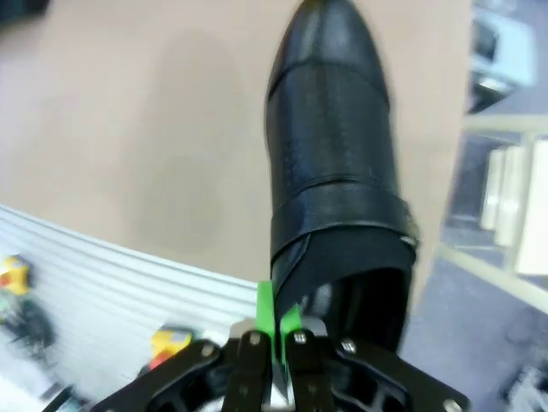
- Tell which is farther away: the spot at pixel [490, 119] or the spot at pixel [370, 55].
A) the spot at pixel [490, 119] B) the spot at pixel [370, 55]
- A
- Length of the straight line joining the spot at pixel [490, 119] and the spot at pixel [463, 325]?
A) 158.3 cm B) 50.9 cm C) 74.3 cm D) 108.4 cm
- D
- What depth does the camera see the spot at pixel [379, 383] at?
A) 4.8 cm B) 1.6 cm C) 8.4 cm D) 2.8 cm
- C
